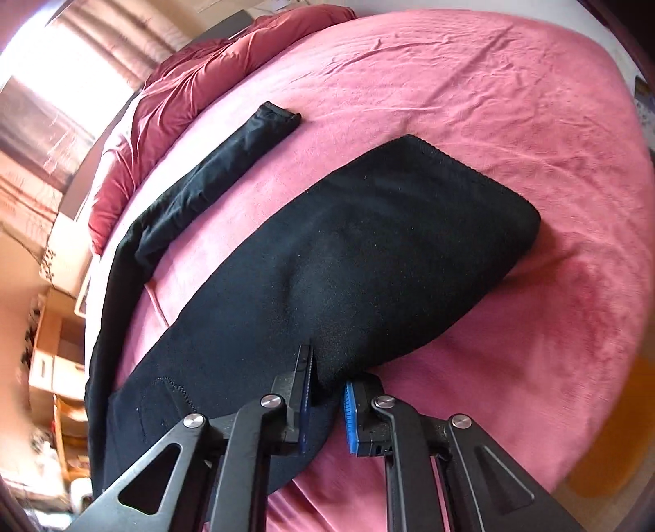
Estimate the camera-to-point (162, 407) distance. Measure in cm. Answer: 18.9 cm
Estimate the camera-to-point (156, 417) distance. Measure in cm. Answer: 19.2 cm
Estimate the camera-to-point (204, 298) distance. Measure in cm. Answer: 19.1 cm
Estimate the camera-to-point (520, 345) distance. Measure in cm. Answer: 10.1 cm
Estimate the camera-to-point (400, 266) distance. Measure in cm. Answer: 11.8 cm
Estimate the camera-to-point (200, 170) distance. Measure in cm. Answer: 30.1 cm
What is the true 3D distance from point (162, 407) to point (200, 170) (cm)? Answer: 30.8 cm
